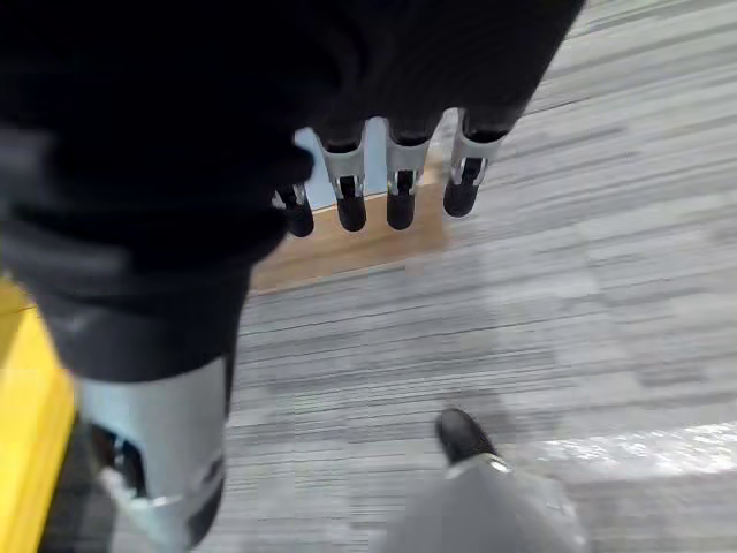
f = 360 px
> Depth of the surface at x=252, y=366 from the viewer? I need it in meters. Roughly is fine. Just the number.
0.76
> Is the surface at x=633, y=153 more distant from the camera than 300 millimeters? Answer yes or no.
yes
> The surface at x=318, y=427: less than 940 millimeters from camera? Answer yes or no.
yes
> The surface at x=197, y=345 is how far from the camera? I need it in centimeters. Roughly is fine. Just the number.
6
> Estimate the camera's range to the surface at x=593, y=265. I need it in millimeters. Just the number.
635
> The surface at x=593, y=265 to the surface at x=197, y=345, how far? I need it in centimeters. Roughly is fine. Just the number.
73
